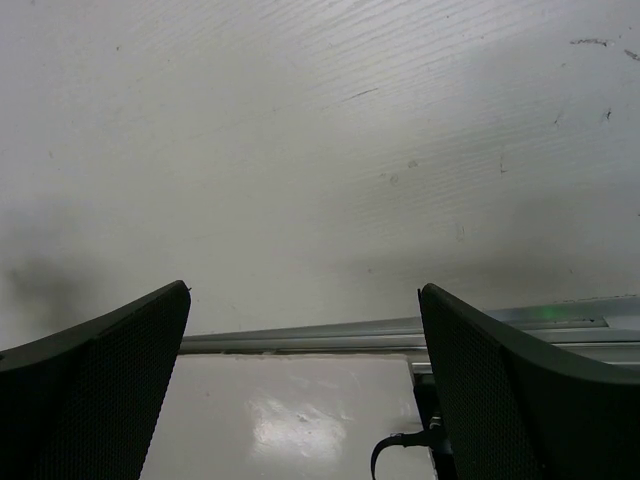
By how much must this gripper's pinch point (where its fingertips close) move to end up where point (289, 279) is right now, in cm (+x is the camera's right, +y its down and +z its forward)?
(-1.6, 0.9, 15.4)

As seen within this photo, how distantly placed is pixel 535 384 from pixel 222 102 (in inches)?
10.08

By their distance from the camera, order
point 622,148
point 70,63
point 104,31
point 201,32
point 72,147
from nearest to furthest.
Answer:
point 622,148, point 201,32, point 104,31, point 70,63, point 72,147

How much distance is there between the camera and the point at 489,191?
22.4cm

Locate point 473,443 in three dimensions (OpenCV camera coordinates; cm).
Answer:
(3.8, 4.8, 9.5)

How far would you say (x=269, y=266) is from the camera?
30.5 cm

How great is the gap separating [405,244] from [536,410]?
193 mm

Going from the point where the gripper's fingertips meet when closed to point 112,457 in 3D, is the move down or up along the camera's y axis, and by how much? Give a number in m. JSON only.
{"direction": "down", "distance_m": 0.037}

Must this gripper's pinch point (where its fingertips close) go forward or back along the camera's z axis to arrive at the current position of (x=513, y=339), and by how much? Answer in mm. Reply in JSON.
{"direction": "back", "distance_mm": 61}

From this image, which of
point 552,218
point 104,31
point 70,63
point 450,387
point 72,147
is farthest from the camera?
point 72,147

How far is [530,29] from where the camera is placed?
0.19 m

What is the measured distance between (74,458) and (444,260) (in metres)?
0.22

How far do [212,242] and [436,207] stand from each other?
178 millimetres

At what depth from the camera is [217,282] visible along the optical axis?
333 millimetres

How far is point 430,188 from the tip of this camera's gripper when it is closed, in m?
0.12

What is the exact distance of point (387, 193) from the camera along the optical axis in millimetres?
247

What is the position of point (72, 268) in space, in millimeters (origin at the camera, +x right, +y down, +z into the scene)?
(-255, 23, 403)

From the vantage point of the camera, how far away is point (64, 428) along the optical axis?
0.264ft

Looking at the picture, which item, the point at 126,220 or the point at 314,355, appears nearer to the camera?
the point at 314,355

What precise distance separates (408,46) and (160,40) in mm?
170

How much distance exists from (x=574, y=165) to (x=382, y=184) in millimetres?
104

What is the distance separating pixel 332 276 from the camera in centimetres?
28.7

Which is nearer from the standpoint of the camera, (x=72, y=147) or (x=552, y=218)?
(x=552, y=218)

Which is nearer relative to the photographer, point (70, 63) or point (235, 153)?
point (235, 153)

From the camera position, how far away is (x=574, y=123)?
196mm

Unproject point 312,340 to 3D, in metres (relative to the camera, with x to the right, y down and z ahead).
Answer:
(-0.005, 0.077, 0.321)

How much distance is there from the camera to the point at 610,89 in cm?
18.6
